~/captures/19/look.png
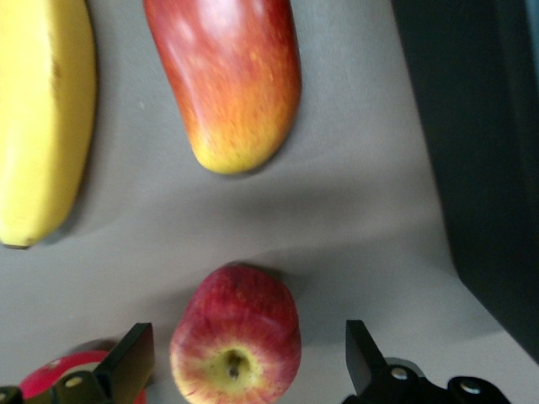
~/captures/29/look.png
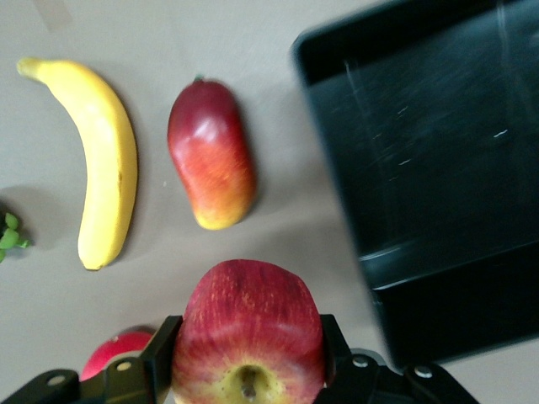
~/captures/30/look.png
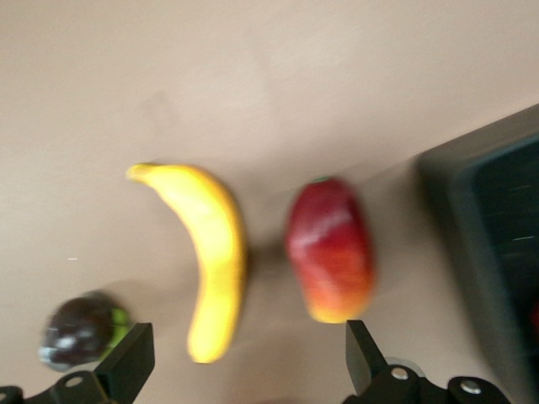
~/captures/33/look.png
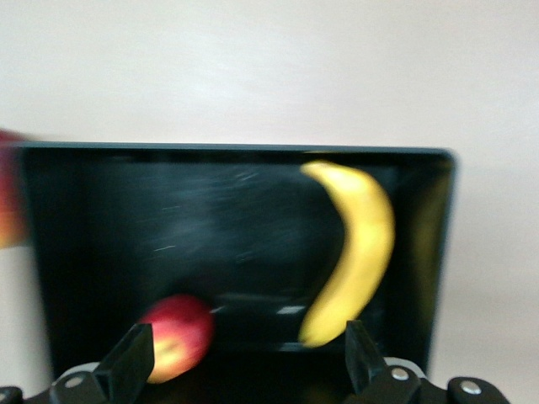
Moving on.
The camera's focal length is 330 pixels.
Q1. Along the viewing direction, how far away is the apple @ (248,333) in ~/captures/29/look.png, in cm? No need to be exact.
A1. 12 cm

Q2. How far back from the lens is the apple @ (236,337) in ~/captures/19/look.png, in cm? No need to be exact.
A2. 15 cm

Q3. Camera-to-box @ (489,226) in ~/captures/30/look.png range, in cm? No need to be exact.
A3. 27 cm

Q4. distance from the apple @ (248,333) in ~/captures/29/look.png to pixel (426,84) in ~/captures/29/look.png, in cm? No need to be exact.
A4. 25 cm

